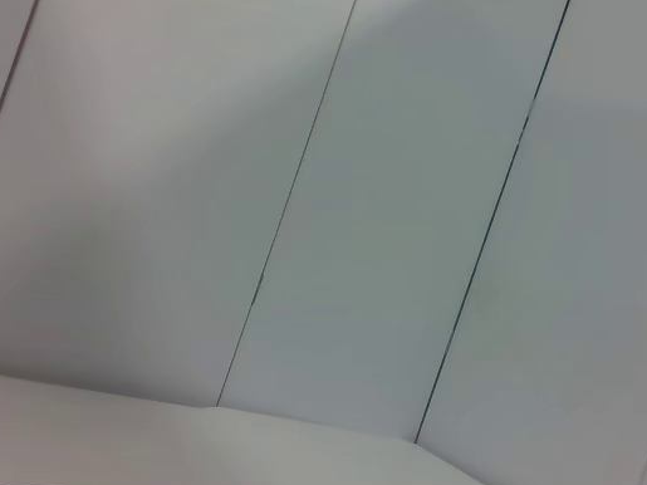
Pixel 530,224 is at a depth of 125cm.
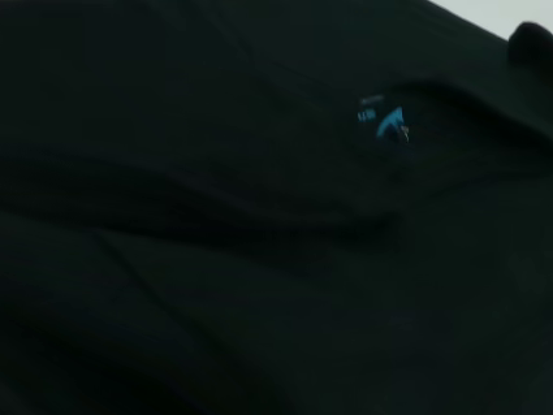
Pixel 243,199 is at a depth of 34cm.
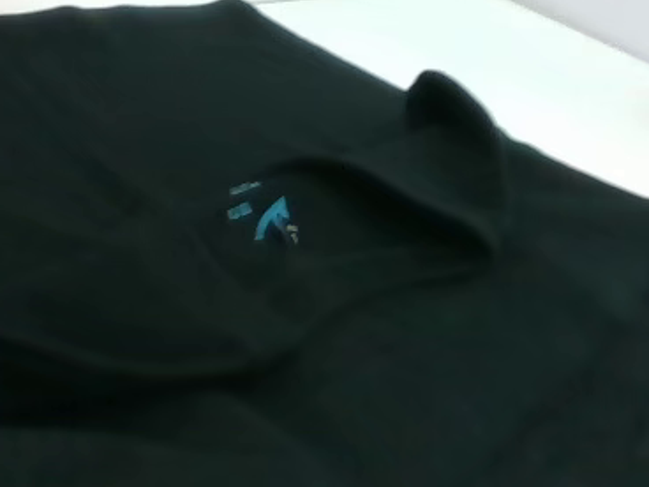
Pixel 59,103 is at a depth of 47cm.
